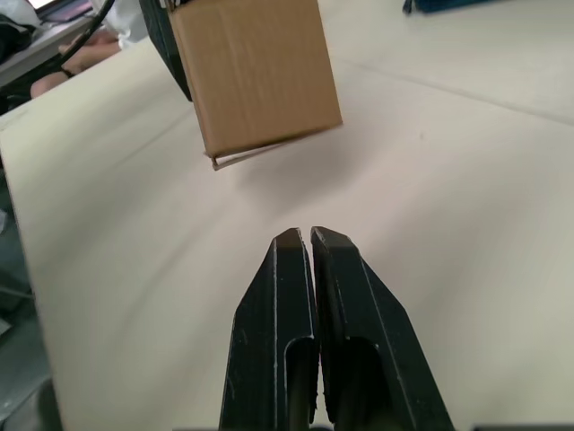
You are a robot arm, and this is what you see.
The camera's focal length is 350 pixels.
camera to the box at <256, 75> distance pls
Roughly 14 centimetres.

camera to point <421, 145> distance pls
Roughly 26 centimetres.

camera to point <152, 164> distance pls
Roughly 36 centimetres.

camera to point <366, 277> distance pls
Roughly 7 centimetres.

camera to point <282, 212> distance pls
Roughly 25 centimetres.

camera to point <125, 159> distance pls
Roughly 38 centimetres.

